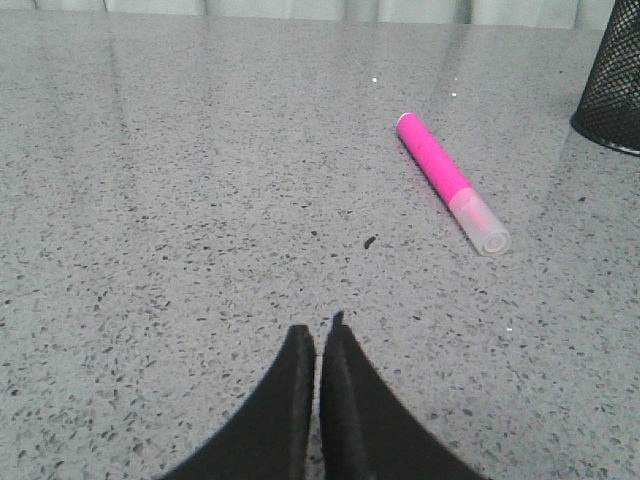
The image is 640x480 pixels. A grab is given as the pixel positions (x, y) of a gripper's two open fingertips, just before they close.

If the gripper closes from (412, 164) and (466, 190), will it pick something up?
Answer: No

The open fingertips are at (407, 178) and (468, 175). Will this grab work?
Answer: Yes

